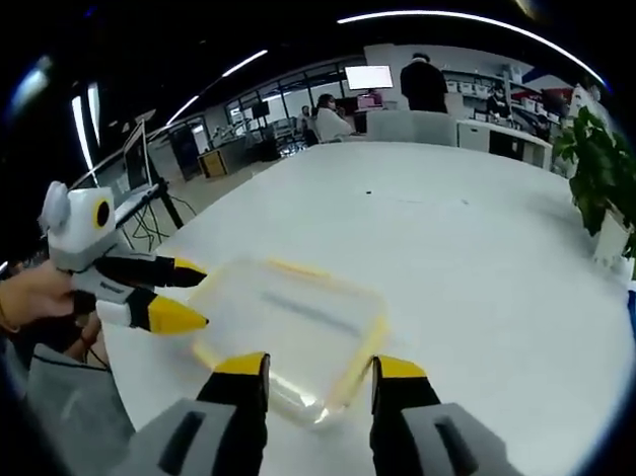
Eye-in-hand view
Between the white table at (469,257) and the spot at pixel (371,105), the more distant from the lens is the spot at pixel (371,105).
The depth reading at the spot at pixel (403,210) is 363 mm.
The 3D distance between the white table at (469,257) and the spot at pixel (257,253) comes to 328 mm.
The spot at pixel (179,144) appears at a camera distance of 4684 mm.
